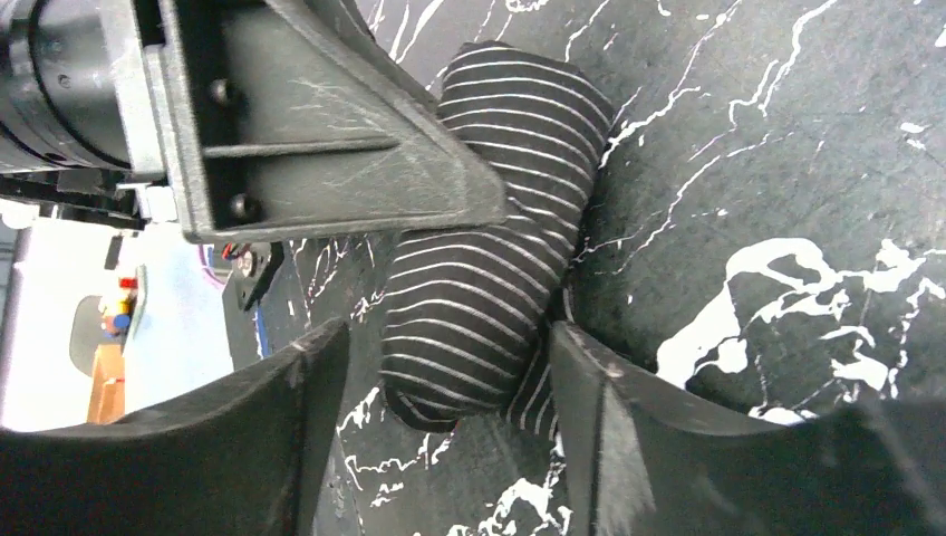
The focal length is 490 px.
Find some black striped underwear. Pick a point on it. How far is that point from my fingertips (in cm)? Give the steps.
Where the fingertips would meet: at (448, 330), depth ≈ 14.9 cm
Black striped underwear: at (474, 279), depth ≈ 13.2 cm
Ahead = object depth - fingertip depth = 13.2 - 14.9 = -1.7 cm
Right of the fingertips ≈ 0.8 cm
Down from the fingertips ≈ -1.6 cm
Total distance = √(ahead² + right² + down²) = √((-1.7)² + 0.8² + (-1.6)²) = 2.5 cm
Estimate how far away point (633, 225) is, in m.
0.141
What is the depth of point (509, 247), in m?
0.132
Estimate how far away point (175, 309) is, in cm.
54.9
